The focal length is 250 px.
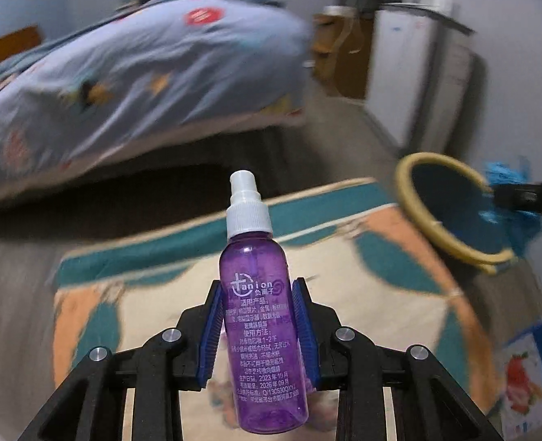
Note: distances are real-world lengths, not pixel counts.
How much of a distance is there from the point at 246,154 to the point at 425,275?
1.377ft

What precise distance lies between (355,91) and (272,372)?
4.935 ft

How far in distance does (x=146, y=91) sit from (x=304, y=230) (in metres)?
0.394

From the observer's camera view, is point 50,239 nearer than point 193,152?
No

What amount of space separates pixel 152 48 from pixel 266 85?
0.807ft

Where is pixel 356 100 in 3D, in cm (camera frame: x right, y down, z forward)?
(50.5, -69.6, 129.1)

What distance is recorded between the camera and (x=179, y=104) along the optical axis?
404 millimetres

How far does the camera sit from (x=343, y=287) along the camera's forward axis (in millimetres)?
270

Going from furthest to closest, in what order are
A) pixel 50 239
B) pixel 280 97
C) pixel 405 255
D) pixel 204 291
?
pixel 50 239
pixel 280 97
pixel 405 255
pixel 204 291

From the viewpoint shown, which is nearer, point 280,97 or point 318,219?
point 318,219

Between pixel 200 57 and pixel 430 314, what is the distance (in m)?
0.522

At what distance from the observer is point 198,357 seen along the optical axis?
6.6 cm

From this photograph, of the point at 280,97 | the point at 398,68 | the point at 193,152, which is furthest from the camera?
the point at 398,68

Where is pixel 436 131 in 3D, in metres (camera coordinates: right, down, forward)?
(0.642, -0.342, 0.772)

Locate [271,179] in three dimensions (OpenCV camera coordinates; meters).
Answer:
(0.001, -0.101, 0.623)

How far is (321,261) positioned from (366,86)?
133.0cm

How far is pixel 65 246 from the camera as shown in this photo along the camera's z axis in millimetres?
568

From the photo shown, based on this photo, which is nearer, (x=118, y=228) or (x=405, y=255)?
(x=405, y=255)

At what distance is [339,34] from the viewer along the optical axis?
3.371 ft

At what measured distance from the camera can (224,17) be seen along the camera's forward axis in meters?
0.355

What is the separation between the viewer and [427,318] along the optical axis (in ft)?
0.775

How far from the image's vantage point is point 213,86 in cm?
38.5

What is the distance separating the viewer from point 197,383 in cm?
5.9
